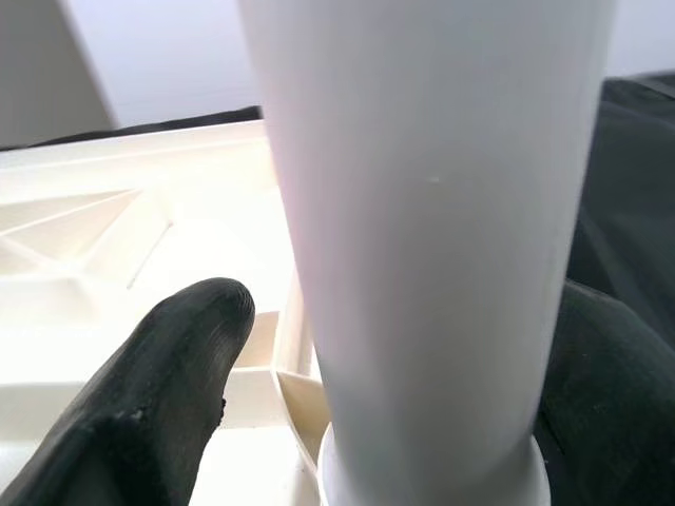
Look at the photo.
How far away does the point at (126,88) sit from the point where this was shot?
473 mm

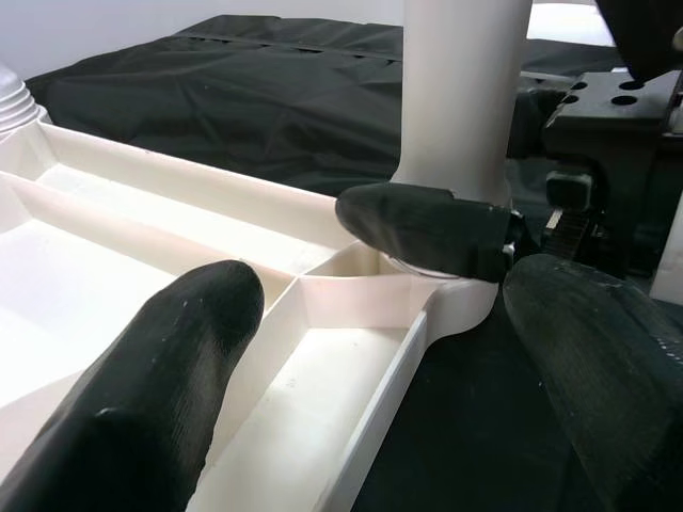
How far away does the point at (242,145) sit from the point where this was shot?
298 mm

